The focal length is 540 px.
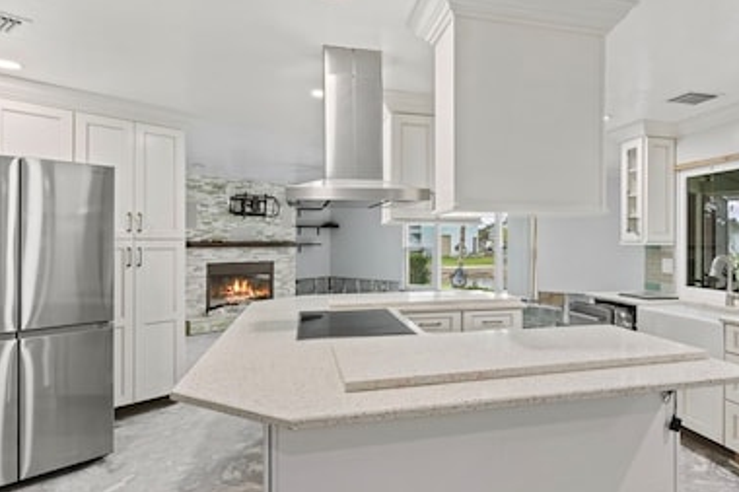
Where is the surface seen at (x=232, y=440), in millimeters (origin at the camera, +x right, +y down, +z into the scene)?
(-852, 1270, 3749)

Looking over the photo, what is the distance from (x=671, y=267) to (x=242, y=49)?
3581 millimetres

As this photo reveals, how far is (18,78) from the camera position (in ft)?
11.9

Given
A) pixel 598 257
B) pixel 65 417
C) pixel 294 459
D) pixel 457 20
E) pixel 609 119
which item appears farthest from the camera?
pixel 598 257

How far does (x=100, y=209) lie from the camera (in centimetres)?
351

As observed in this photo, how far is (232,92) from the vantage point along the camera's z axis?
3782 mm

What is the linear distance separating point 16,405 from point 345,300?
6.32ft

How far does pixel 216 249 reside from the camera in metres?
8.00

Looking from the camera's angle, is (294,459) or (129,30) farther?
(129,30)

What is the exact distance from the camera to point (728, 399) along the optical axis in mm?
2857

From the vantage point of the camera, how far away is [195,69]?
3304mm

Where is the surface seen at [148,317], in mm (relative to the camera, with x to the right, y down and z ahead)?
(-1591, 534, 4381)

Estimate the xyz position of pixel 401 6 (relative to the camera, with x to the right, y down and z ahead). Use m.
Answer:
(0.15, -1.00, 2.23)

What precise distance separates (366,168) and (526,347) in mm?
1366

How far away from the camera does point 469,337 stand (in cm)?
230

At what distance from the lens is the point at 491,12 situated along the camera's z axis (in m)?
1.99

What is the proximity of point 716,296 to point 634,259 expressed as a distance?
964 mm

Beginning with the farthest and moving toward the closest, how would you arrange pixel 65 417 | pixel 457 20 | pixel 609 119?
pixel 609 119 > pixel 65 417 > pixel 457 20

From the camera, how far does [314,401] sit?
1545 millimetres

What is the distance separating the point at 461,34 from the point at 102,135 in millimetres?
3036

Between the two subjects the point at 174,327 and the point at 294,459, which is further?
the point at 174,327

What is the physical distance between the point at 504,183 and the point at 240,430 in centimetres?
280
